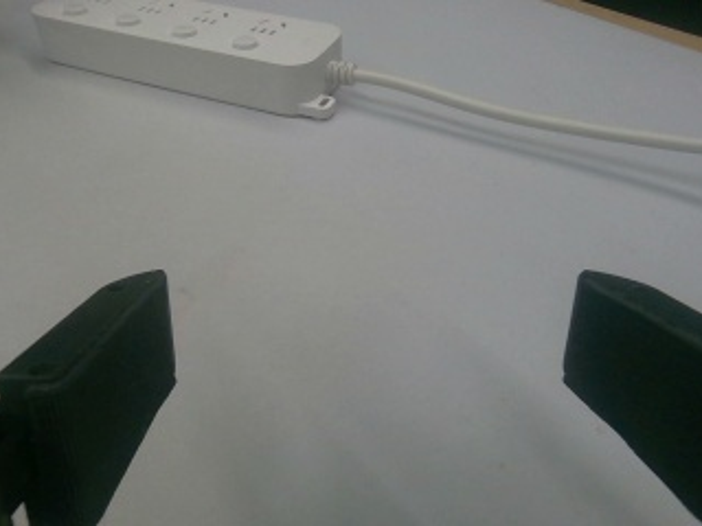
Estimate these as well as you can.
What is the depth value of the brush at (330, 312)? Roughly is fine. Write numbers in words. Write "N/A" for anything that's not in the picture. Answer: N/A
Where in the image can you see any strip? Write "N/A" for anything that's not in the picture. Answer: (189, 40)
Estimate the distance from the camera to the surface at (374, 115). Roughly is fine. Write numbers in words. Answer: two hundred eighty-five millimetres
